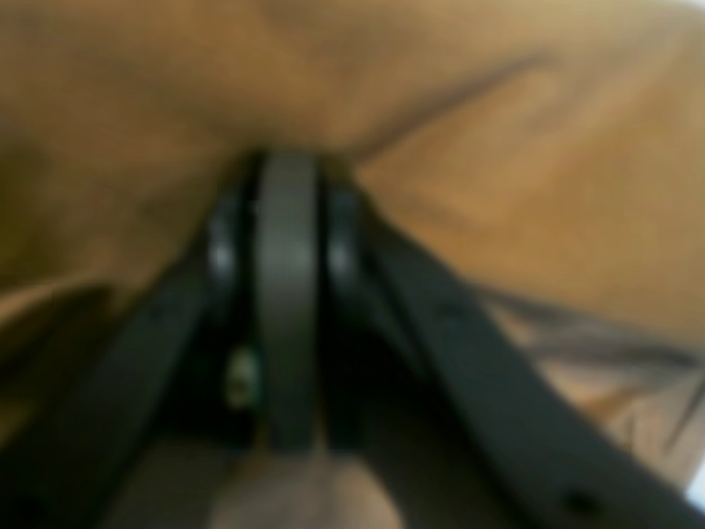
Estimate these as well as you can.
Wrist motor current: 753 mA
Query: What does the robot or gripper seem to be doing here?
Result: Handling or gripping brown fabric
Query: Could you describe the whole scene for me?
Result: Wrinkled, tan-brown fabric fills most of the view, with creases and folds running across it. A dark gripper reaches in from the bottom, its parts converging near the middle where they meet the fabric. The image is quite blurry, so fine details are hard to make out.
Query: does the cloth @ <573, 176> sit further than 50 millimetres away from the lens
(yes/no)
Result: Yes.
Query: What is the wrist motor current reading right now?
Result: The wrist motor current reads 753 mA.
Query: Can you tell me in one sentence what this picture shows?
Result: A blurry close-up shows a dark gripper pressed up against wrinkled brown fabric.
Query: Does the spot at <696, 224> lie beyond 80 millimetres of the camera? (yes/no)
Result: Yes.
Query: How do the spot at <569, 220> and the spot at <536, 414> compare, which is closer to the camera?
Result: Pretty sure it's the spot at <536, 414>.
